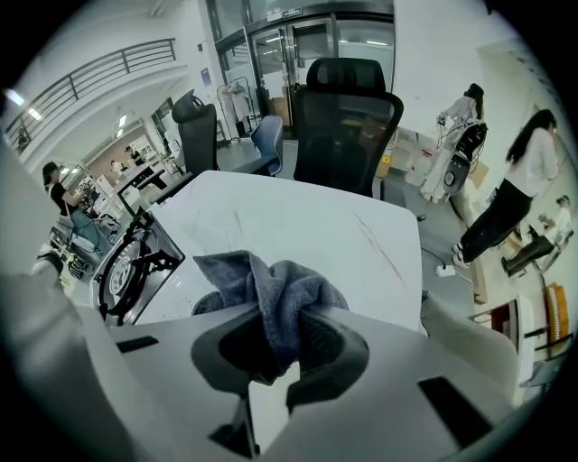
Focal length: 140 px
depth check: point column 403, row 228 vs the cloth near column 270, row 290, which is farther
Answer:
point column 403, row 228
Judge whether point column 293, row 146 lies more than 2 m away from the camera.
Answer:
Yep
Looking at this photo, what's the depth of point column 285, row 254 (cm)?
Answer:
22.0
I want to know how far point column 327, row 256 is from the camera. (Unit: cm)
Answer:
20.9
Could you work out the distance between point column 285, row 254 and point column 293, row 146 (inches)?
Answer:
115.7
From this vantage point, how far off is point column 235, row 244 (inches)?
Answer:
9.6
